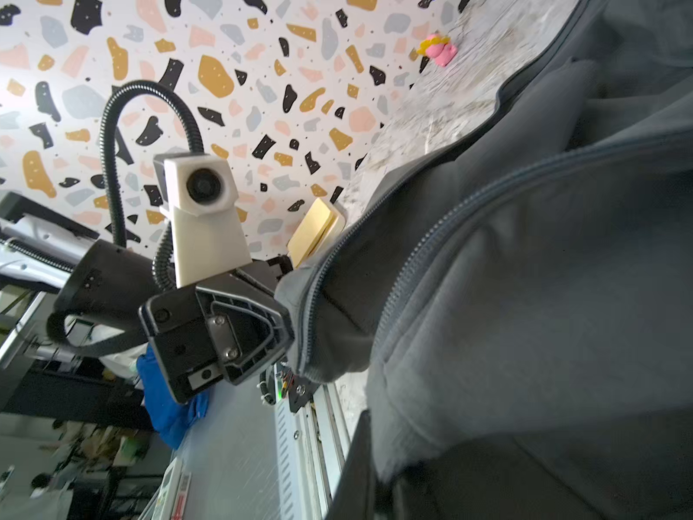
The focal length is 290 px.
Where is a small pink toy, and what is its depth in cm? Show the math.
Location: (436, 46)
Opposite edges: (424, 40), (453, 56)
Size in pixels = sqrt((453 - 424)**2 + (56 - 40)**2) = 33 px
Real size ~ 5.9 cm
Depth = focal length * real size / size in pixels = 290 * 5.9 / 33 = 51.8 cm
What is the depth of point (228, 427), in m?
0.548
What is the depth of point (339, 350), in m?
0.148
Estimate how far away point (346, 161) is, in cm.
69.7
